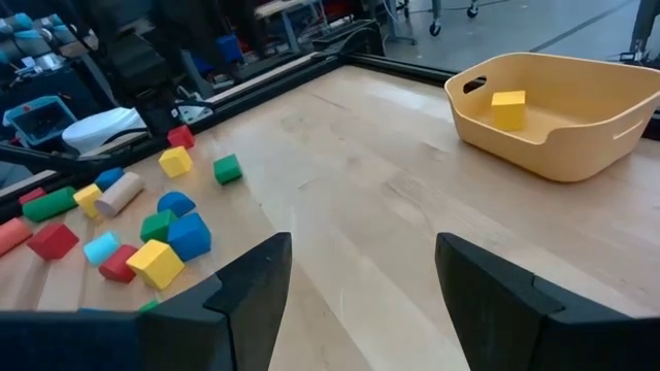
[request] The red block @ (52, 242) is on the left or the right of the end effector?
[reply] left
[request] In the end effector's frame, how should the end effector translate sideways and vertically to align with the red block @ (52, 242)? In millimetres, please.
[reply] 328 to the left, 136 down
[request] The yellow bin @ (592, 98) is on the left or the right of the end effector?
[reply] right
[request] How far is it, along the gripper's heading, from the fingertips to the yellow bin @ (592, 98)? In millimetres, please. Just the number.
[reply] 210
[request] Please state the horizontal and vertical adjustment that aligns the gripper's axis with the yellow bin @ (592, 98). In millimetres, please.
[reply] 222 to the right, 25 up
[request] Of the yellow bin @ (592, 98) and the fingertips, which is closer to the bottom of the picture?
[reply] the fingertips
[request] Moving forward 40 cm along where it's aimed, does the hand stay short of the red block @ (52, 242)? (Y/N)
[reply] N
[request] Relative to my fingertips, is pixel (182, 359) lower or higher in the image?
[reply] lower
